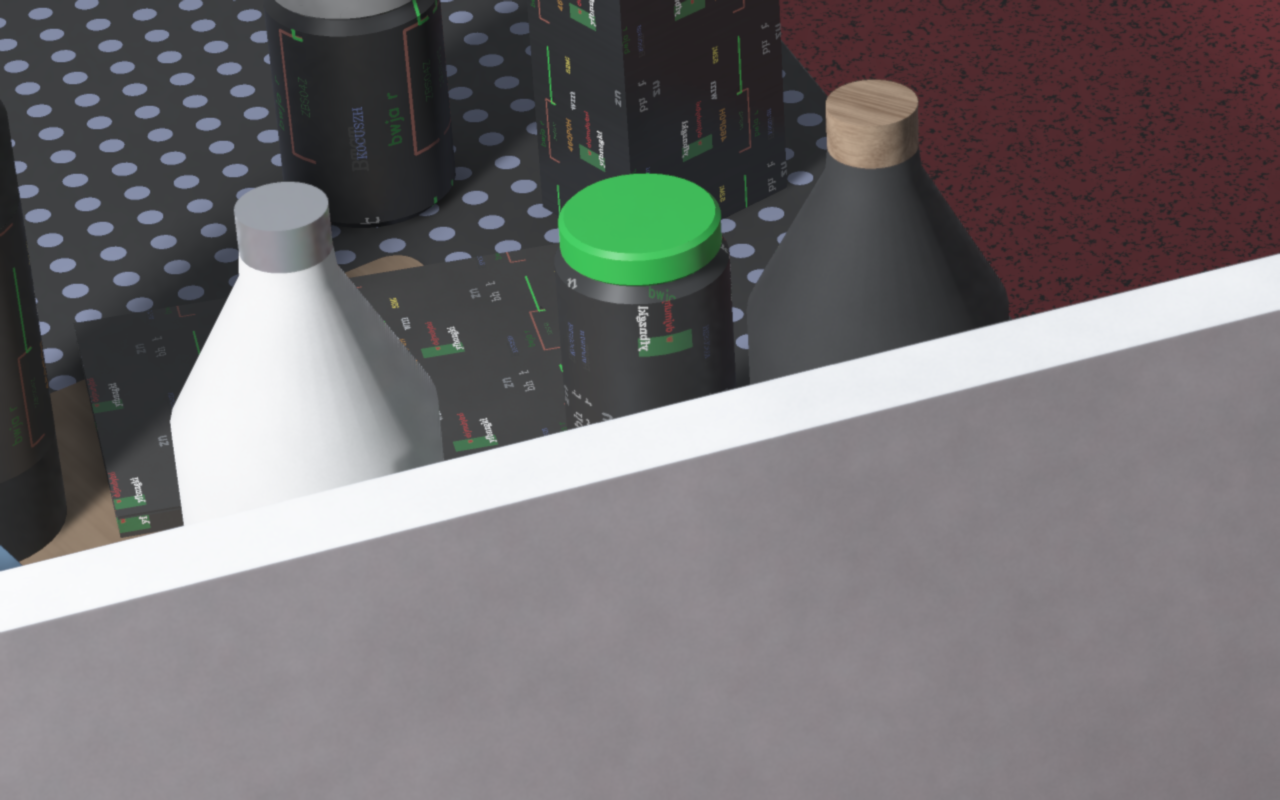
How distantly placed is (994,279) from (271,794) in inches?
24.01

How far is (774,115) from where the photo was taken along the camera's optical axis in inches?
78.97

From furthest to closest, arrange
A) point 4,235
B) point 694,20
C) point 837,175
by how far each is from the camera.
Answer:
1. point 694,20
2. point 4,235
3. point 837,175

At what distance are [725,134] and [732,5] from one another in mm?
62

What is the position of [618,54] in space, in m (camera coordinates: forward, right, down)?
(1.930, -0.009, -0.148)

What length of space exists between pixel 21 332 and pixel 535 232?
31.2 centimetres

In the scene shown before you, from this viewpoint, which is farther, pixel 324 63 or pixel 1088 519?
pixel 324 63

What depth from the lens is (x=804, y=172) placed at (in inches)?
80.40

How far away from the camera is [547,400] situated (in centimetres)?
187.7

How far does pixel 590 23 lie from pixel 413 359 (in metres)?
0.48

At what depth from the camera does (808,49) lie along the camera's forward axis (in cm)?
361.7

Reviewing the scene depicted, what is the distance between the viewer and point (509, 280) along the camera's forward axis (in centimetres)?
195.7

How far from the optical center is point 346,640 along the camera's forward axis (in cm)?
92.7

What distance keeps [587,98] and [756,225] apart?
0.334 ft

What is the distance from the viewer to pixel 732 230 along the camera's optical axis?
2004mm

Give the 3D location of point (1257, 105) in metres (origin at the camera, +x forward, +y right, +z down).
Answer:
(3.506, 0.480, -0.229)

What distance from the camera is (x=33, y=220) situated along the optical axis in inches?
80.45

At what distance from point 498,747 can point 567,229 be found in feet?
2.62

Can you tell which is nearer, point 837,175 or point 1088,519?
point 1088,519

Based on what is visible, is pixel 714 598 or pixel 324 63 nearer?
pixel 714 598

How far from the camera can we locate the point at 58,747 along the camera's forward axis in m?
0.92

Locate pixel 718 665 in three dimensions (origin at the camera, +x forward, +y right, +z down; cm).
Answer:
(96.6, 1.7, 5.7)

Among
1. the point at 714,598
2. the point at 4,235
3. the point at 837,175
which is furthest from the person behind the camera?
the point at 4,235
